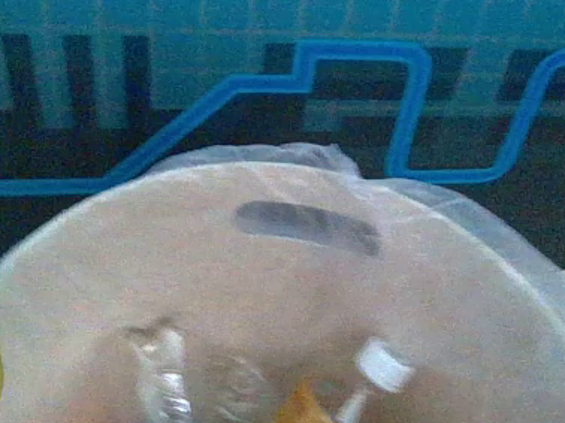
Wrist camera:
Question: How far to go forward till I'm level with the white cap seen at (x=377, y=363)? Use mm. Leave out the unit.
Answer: 177

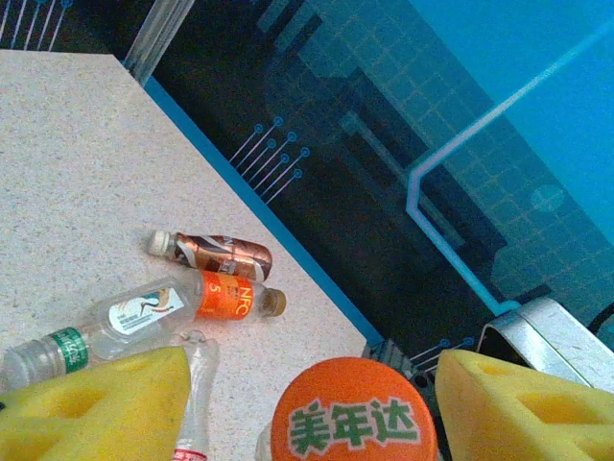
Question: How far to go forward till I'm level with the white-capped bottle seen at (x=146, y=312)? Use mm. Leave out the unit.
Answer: 220

